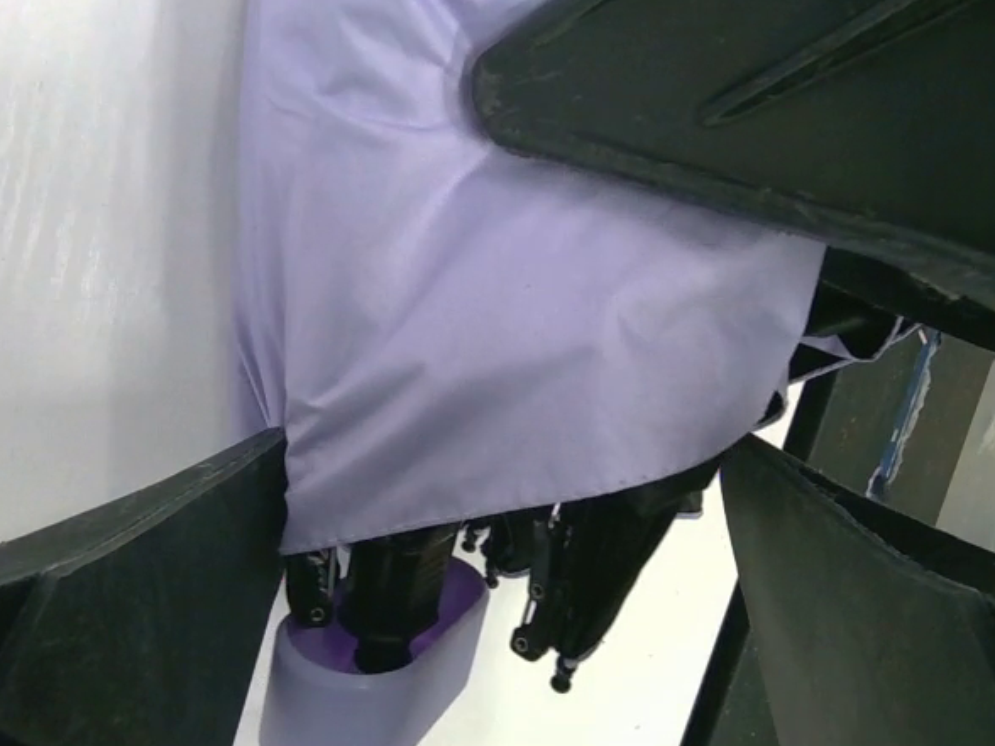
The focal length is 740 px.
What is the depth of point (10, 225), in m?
0.125
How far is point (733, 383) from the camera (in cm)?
11.1
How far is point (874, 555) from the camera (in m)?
0.083
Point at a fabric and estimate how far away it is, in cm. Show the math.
Position in the image: (520, 327)
Edge pixels: (242, 249), (821, 249)
Apparent size = 821 − 242 = 579 px
Physical size ≈ 9.2 cm
Distance from the camera = focal length × physical size ÷ apparent size = 740 × 9.2 ÷ 579 = 11.8 cm
